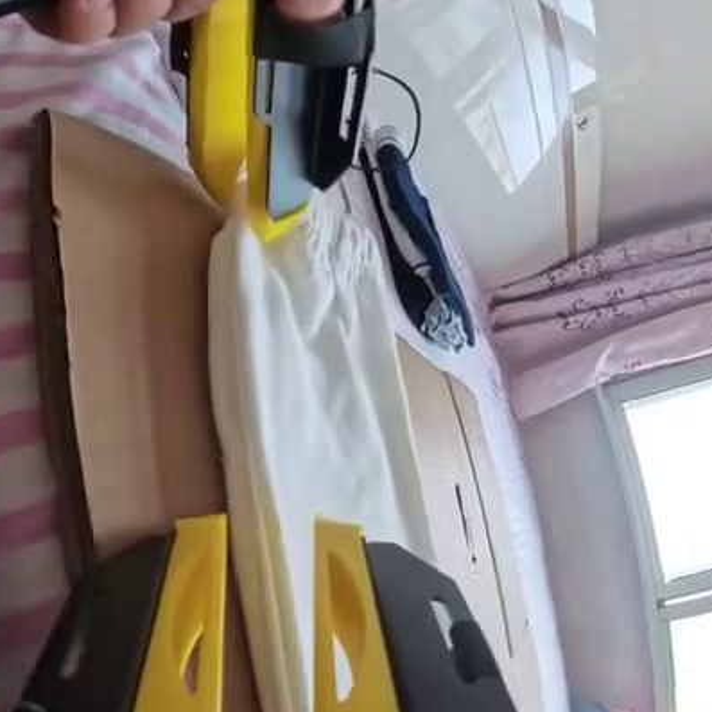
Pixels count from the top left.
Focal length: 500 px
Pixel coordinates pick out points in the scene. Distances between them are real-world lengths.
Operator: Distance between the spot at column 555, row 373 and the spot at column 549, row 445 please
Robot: approx. 0.44 metres
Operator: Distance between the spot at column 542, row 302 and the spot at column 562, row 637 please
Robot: approx. 1.95 metres
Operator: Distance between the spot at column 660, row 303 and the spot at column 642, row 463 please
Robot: approx. 1.01 metres
